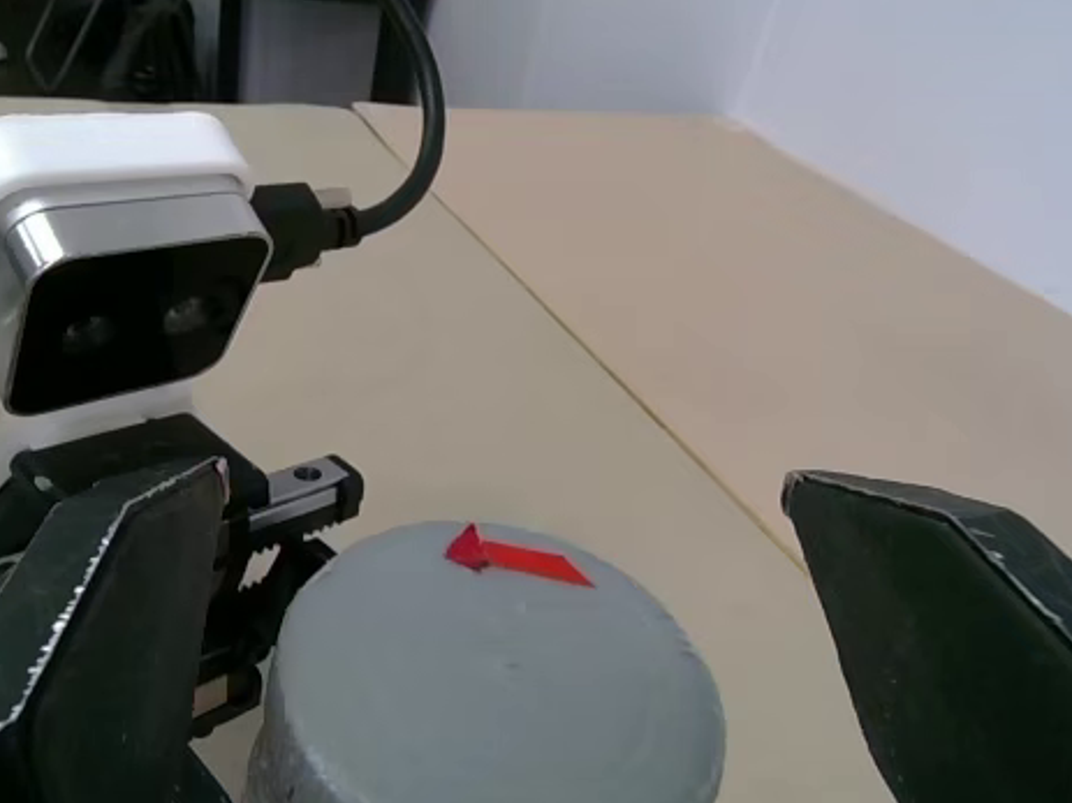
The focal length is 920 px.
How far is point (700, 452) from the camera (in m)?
0.401
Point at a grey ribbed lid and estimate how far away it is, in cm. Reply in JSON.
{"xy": [487, 718], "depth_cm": 9.2}
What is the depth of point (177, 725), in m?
0.087
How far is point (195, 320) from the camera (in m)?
0.153
